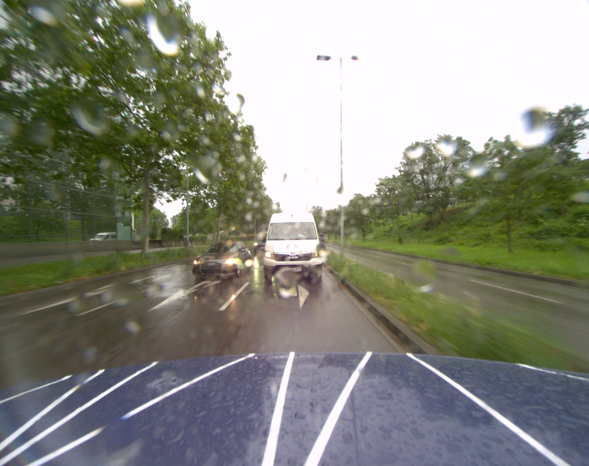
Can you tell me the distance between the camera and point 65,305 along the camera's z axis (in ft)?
19.7

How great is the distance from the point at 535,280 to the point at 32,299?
1718 cm

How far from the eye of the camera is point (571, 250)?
44.3ft

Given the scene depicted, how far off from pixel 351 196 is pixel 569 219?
194ft

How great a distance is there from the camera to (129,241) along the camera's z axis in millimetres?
25524

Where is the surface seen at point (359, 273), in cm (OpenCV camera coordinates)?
(210, 129, 729)

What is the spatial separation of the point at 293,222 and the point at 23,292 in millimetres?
8461

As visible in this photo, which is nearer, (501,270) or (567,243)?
(501,270)

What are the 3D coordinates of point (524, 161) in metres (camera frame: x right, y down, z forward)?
(13.65, -4.21, 13.74)

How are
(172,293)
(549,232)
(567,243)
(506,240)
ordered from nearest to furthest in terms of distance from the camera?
1. (172,293)
2. (567,243)
3. (549,232)
4. (506,240)

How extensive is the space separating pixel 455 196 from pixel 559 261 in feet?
20.7

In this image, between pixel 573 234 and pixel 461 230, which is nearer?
pixel 573 234

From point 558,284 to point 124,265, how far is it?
19.3m

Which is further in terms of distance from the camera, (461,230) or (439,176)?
(439,176)

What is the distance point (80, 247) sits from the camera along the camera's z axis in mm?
19632

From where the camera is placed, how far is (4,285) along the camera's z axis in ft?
23.6

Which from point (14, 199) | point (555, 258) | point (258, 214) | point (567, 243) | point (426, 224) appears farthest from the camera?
point (258, 214)

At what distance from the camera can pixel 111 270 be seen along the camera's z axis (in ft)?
32.4

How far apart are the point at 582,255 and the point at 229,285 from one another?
1842cm

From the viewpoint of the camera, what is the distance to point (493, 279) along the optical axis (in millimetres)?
9426

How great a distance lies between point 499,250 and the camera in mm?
17069

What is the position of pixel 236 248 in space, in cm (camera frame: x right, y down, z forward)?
(-251, 69, 982)

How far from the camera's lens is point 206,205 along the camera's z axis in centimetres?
2615
